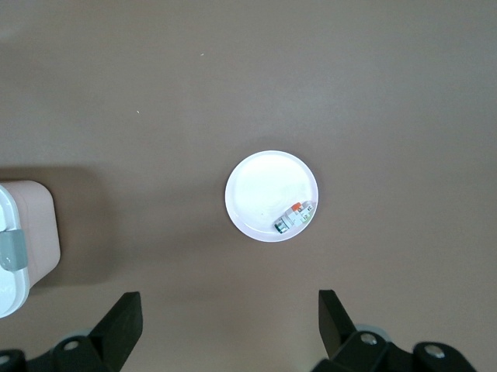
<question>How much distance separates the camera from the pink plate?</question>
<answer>606 mm.</answer>
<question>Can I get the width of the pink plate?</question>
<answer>187 mm.</answer>
